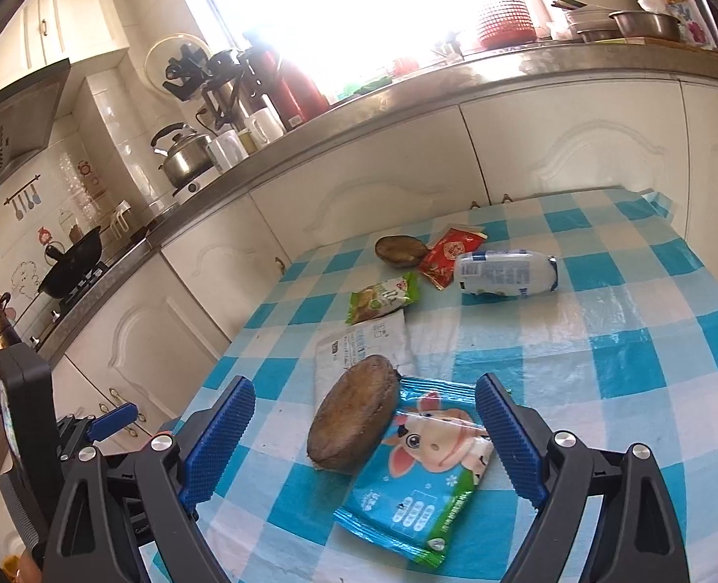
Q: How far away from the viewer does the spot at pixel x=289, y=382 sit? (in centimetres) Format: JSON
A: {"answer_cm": 29.3}
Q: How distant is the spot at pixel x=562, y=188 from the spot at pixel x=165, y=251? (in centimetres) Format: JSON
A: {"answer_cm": 93.4}
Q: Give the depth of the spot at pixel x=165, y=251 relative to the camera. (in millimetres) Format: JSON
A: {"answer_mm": 729}
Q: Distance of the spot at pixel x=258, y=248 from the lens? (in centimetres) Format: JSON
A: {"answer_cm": 61.9}
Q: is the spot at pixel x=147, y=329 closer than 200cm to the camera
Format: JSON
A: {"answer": true}
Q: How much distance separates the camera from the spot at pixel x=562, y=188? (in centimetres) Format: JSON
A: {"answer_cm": 36.4}
